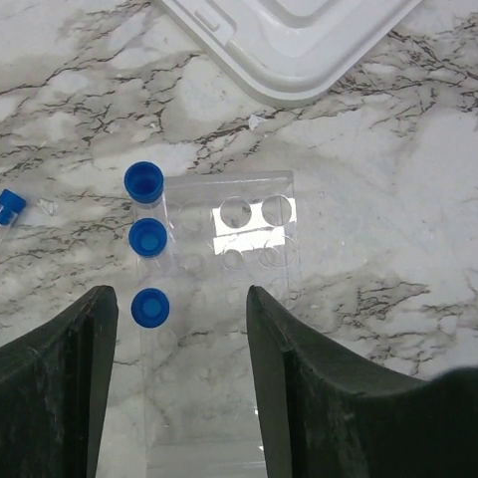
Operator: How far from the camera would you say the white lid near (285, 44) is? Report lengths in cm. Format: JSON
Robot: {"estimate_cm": 22.9}
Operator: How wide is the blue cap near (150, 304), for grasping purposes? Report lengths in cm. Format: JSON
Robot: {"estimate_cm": 1.2}
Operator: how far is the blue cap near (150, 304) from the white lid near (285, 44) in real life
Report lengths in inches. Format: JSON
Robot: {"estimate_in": 6.5}
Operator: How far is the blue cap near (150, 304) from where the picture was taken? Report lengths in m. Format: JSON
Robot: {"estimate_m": 0.141}
